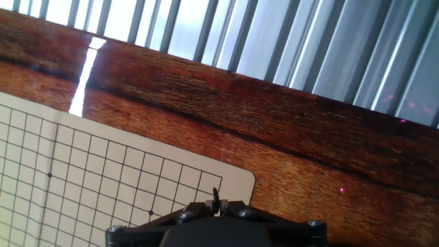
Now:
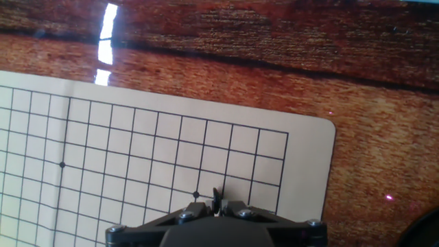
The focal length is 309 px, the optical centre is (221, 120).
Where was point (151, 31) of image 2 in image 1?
[126, 82]
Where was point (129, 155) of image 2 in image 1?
[102, 176]
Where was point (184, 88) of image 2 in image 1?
[149, 131]
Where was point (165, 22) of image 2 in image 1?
[137, 77]
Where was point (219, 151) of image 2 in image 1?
[170, 183]
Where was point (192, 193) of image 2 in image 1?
[148, 211]
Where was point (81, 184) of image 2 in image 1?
[64, 192]
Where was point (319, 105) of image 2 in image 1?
[246, 160]
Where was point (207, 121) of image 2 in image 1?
[164, 159]
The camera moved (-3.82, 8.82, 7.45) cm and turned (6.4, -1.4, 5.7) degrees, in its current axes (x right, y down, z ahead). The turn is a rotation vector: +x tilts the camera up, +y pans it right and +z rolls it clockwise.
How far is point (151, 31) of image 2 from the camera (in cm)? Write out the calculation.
In image 1: (126, 82)
Lens distortion: small
With the camera's turn undone = (126, 82) rotated by (-6.4, 1.4, -5.7) degrees = (133, 126)
Shift in y = 126 − 31 = 95 px
Pixels from centre = 126 − 120 = 6 px
Depth = (focal length × move down − pixels from centre × move ahead) / shift = (309 × 8.82 − 6 × 7.45) / 95 = (2725.38 − 44.7) / 95 = 2680.68 / 95 = 28.2 cm
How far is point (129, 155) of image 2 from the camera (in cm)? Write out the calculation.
In image 1: (102, 176)
Lens distortion: small
With the camera's turn undone = (102, 176) rotated by (-6.4, 1.4, -5.7) degrees = (115, 223)
Shift in y = 223 − 155 = 68 px
Pixels from centre = 223 − 120 = 103 px
Depth = (focal length × move down − pixels from centre × move ahead) / shift = (309 × 8.82 − 103 × 7.45) / 68 = (2725.38 − 767.35) / 68 = 1958.03 / 68 = 28.8 cm
